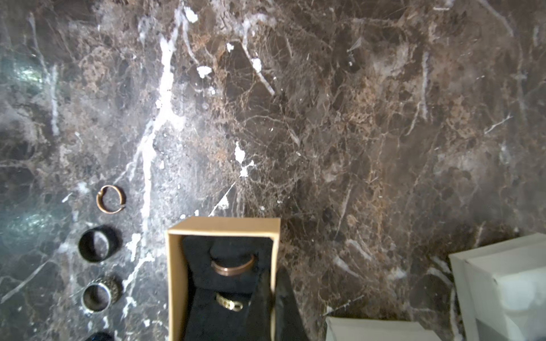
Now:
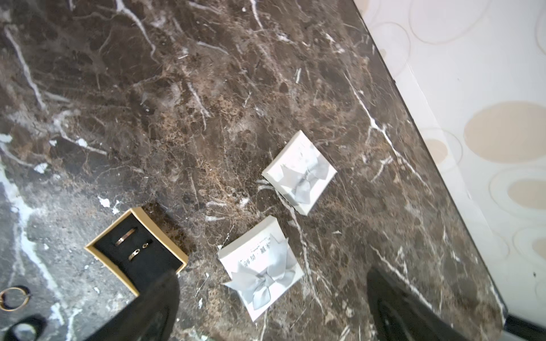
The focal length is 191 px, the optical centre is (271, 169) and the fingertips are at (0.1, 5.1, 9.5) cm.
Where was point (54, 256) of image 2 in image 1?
[162, 181]
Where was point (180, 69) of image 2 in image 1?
[425, 26]
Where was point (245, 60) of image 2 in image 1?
[533, 59]
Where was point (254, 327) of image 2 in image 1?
out of view
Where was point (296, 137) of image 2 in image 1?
out of view
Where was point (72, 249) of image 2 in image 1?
[181, 185]
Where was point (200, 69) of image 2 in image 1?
[455, 40]
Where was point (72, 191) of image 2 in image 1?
[217, 118]
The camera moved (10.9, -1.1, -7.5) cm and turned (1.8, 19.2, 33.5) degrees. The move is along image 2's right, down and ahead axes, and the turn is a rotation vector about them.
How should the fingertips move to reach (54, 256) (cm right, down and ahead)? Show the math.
In image 1: (162, 181)
Lens distortion: small
Without the rotation = (162, 181) rotated by (-1.8, -19.2, -33.5) degrees = (94, 289)
Parallax in x = 94 - 54 = 40 px
Pixels from centre = 94 - 271 = -177 px
Depth = (focal length * move right - pixels from centre * move ahead) / parallax = (191 * 10.9 - (-177) * (-7.5)) / 40 = (2081.9 - 1327.5) / 40 = 754.4 / 40 = 18.9 cm
Right of the camera ≈ -21.6 cm
Down from the camera ≈ 8.0 cm
Offset = (right, down, depth) - fingertips = (-21.6, 8.0, 18.9) - (0.1, 5.1, 9.5) = (-21.7, 2.9, 9.4) cm
Between the fingers? no
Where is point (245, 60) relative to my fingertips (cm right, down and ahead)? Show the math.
In image 1: (533, 59)
Lens distortion: small
Without the rotation = (533, 59) rotated by (-1.8, -19.2, -33.5) degrees = (336, 14)
Parallax in x = 336 - 245 = 91 px
Pixels from centre = 336 - 271 = 65 px
Depth = (focal length * move right - pixels from centre * move ahead) / parallax = (191 * 10.9 - 65 * (-7.5)) / 91 = (2081.9 - (-487.5)) / 91 = 2569.4 / 91 = 28.2 cm
Right of the camera ≈ -3.9 cm
Down from the camera ≈ -15.0 cm
Offset = (right, down, depth) - fingertips = (-3.9, -15.0, 28.2) - (0.1, 5.1, 9.5) = (-4.0, -20.1, 18.7) cm
Between the fingers? no
